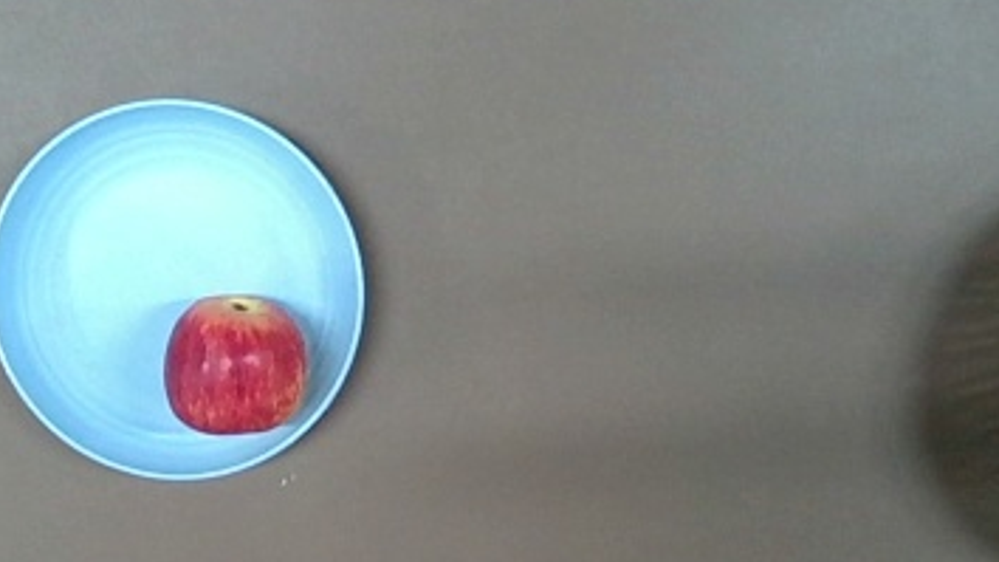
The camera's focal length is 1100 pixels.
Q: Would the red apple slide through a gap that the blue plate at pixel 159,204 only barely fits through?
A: yes
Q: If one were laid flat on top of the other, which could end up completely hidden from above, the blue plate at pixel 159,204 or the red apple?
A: the red apple
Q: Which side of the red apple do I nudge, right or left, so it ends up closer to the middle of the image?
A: left
